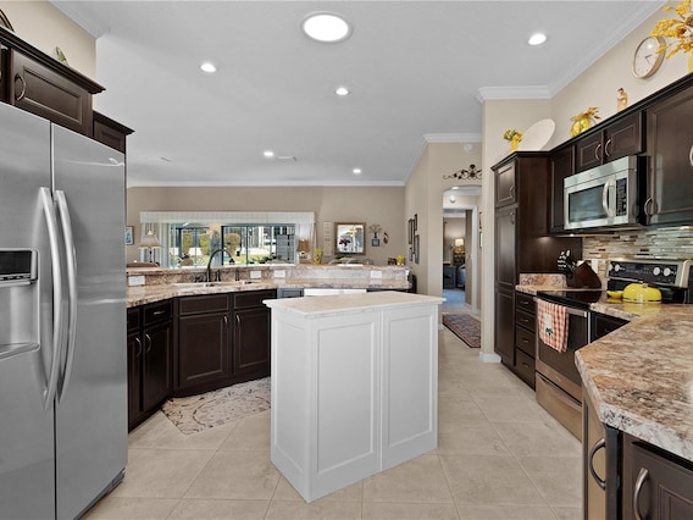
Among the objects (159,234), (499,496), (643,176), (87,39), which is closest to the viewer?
(499,496)

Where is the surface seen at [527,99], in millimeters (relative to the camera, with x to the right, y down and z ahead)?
(1983, -1751, 3782)

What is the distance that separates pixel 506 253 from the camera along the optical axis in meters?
3.55

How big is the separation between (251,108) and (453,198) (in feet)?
17.1

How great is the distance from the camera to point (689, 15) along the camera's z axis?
1.95 metres

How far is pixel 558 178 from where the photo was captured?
3206 millimetres

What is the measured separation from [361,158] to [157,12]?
4.21 meters

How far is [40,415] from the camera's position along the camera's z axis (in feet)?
4.61

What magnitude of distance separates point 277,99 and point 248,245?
17.8 ft

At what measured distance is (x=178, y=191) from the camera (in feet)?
29.3

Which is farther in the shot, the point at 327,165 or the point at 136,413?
the point at 327,165

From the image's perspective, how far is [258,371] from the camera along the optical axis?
11.5 feet

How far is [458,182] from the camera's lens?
5305mm

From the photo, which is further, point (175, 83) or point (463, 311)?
point (463, 311)

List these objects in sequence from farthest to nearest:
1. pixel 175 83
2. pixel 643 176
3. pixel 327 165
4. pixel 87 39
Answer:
pixel 327 165 > pixel 175 83 > pixel 87 39 > pixel 643 176

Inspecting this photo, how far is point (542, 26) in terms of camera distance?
2656mm

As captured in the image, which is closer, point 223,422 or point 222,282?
point 223,422

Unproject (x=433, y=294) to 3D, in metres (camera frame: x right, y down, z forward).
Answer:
(1.32, 0.52, 5.26)

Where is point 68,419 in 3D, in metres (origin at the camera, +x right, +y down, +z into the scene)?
(-1.16, 0.67, 1.55)

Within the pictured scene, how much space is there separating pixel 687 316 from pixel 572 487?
3.43ft

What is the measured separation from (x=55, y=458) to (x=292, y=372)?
98 centimetres

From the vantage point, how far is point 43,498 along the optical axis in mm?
1417

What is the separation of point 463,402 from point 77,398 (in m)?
2.56
